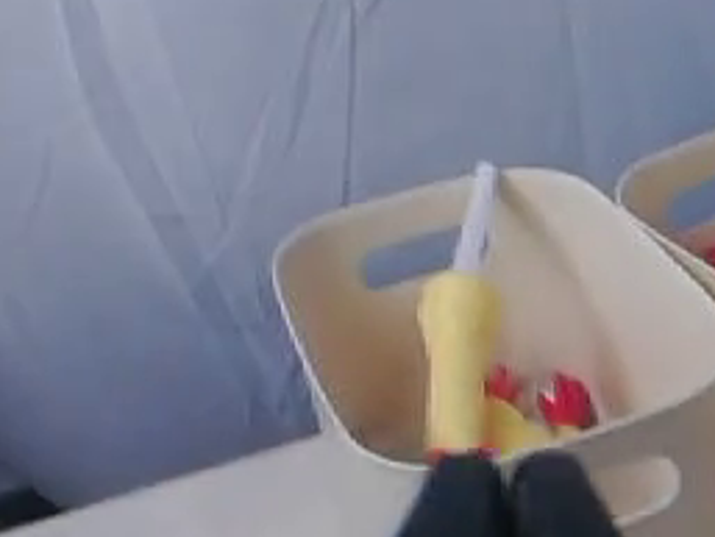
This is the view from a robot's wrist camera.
farther object (the spot at x=407, y=165 | the spot at x=474, y=349) ... spot at x=407, y=165
farther from viewpoint the spot at x=371, y=68 vs the spot at x=666, y=329 ... spot at x=371, y=68
the spot at x=385, y=290 z-depth (m) ... 0.767
the spot at x=159, y=505 z-depth (m) ... 0.802
